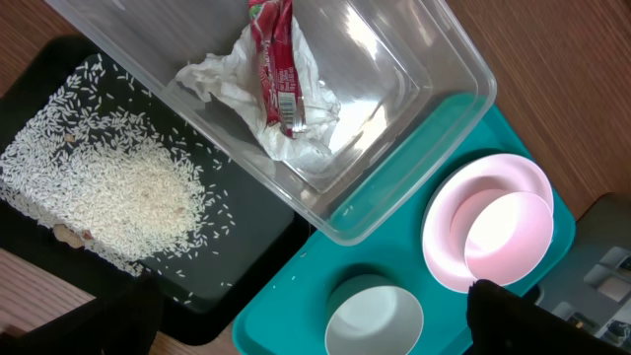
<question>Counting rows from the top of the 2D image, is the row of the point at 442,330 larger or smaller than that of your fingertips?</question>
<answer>The row number is larger for the point at 442,330.</answer>
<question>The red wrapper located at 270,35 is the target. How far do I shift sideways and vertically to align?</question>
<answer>Go 4 cm left and 6 cm up.</answer>
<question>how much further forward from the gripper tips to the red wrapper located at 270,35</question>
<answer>Around 22 cm forward.</answer>
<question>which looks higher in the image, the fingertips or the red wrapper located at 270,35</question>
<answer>In the image, the red wrapper located at 270,35 appears higher than the fingertips.</answer>
